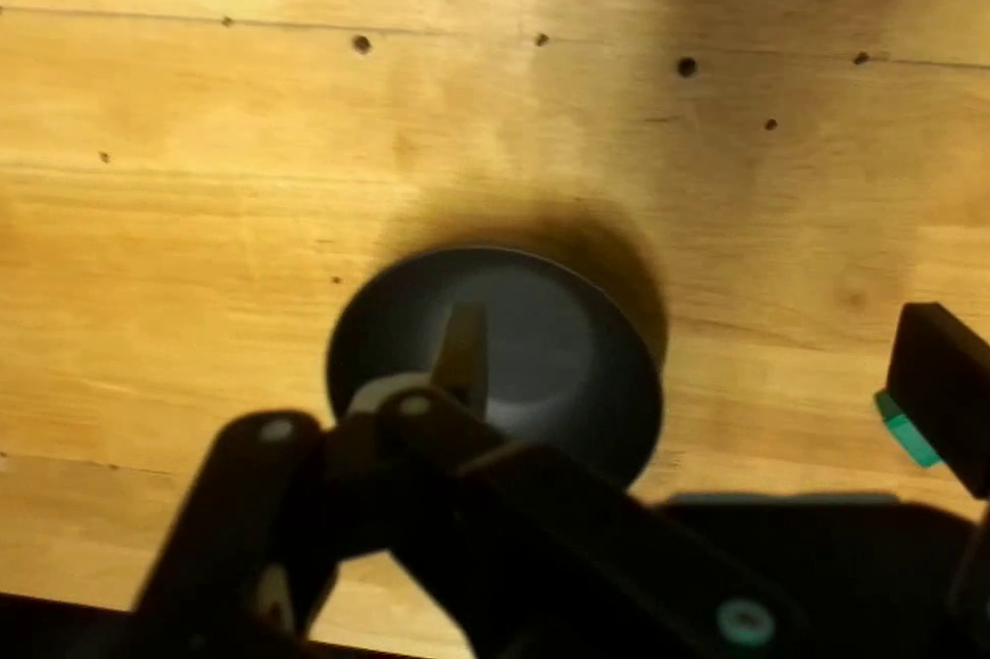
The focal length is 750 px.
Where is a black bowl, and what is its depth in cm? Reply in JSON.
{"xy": [576, 397], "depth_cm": 43.9}
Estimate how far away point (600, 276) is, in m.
0.42
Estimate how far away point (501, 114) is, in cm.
38.9
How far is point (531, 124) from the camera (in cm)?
38.9
